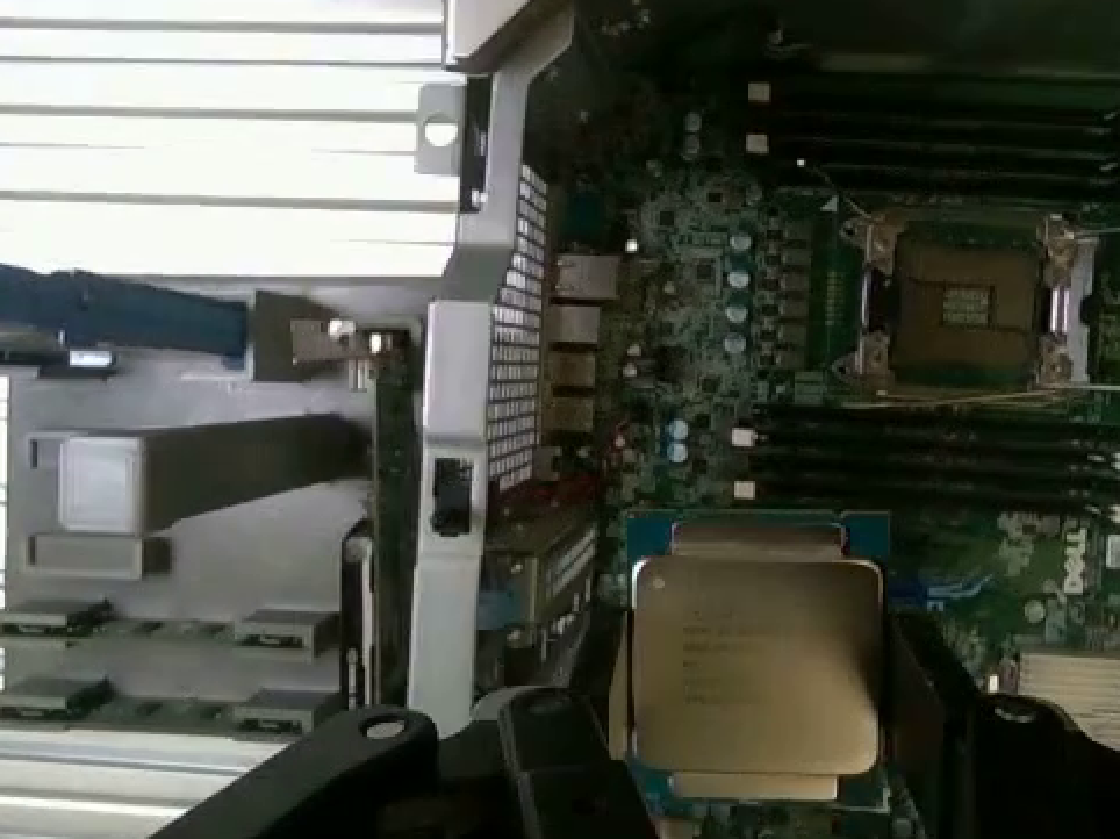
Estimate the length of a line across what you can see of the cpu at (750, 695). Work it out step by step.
Actual span: about 4.0 cm
Opposite edges: (740, 800), (765, 552)
Apparent span = sqrt((765 - 740)^2 + (800 - 552)^2) = 249 px
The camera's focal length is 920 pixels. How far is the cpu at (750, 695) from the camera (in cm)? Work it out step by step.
Depth = focal length * actual span / apparent span = 920 * 4.0 / 249 = 14.8 cm
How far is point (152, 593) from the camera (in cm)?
41.0
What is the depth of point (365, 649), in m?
0.329
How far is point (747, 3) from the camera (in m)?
0.307
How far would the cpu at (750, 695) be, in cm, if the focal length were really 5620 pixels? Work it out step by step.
Depth = focal length * actual span / apparent span = 5620 * 4.0 / 249 = 90.3 cm
